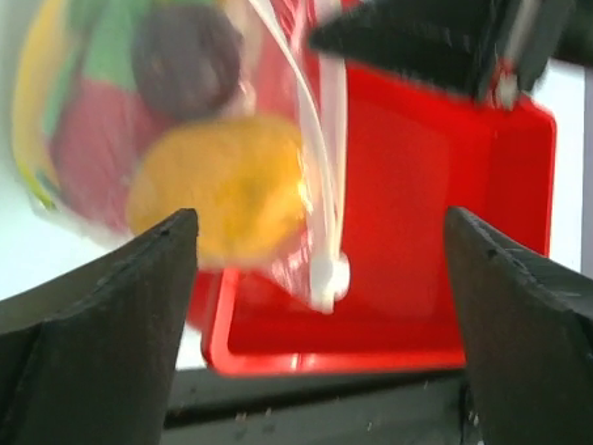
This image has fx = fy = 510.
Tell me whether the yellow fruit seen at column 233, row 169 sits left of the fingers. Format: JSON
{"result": true}
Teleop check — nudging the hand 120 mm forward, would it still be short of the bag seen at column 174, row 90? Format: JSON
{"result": false}
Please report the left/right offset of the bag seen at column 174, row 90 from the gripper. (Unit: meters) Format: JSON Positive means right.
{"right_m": -0.066}
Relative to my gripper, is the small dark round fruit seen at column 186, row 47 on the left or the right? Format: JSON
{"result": "left"}
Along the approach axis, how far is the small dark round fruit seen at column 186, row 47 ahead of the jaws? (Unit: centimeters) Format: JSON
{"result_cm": 10.0}
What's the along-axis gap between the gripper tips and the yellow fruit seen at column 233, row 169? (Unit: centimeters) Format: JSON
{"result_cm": 5.2}
